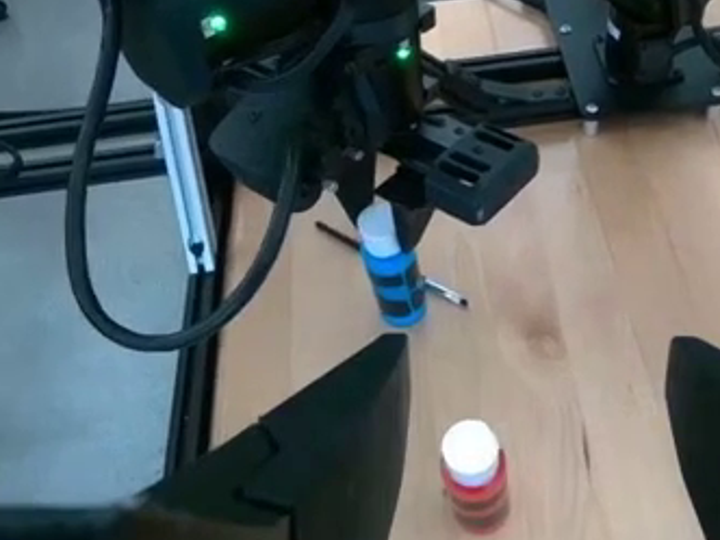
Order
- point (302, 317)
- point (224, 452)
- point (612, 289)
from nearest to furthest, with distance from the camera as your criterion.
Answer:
point (224, 452) < point (612, 289) < point (302, 317)

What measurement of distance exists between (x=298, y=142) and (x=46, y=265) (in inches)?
61.86

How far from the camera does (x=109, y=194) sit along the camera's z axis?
183.4 cm

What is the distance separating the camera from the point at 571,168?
0.545 meters

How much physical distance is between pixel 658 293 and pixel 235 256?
31.6 cm

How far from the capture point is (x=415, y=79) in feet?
1.087

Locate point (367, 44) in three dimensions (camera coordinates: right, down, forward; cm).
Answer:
(0.4, -9.8, 30.5)

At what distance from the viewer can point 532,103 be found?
56.6 cm

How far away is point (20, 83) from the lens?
7.082 ft

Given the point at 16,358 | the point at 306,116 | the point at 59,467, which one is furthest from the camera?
the point at 16,358

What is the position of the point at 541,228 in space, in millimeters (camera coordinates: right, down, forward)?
(137, -31, 518)

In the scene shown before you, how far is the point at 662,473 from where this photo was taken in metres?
0.400

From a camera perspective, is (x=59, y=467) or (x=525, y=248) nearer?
(x=525, y=248)

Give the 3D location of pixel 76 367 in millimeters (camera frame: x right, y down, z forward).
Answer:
(-567, 197, 1558)

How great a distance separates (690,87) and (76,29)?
2145 mm

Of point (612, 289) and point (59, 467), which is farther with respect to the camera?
point (59, 467)

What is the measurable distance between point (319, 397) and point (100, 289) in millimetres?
1679

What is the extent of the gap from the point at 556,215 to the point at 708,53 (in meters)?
0.208

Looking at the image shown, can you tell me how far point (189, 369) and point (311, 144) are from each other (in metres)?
0.245

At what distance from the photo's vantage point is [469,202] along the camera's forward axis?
31.7 centimetres

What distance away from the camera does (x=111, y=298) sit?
1.646 meters

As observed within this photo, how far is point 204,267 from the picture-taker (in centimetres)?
55.1
